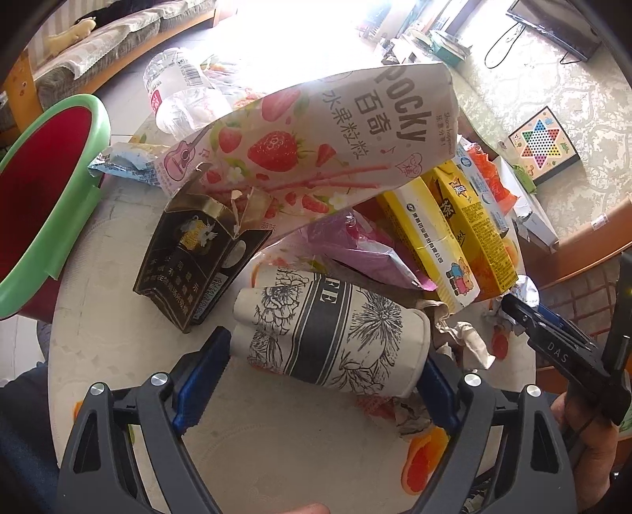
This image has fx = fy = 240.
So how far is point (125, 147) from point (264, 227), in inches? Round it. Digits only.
5
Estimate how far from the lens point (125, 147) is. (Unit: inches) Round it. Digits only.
5
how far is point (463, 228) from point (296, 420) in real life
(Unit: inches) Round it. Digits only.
7
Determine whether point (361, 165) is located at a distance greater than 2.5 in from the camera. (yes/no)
Yes.
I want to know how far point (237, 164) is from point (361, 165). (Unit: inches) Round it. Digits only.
2
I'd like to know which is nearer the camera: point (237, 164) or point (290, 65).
point (237, 164)
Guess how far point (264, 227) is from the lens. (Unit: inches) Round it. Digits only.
5
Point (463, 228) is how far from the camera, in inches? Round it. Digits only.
7
